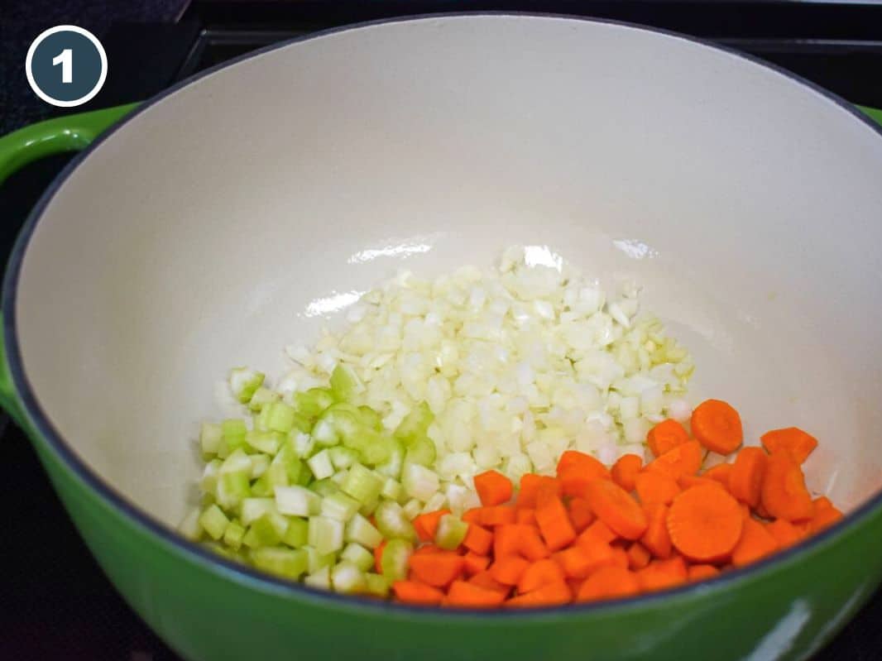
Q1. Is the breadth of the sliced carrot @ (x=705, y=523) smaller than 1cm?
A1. No.

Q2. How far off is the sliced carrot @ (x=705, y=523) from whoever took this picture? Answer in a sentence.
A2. It's about 47.1cm away.

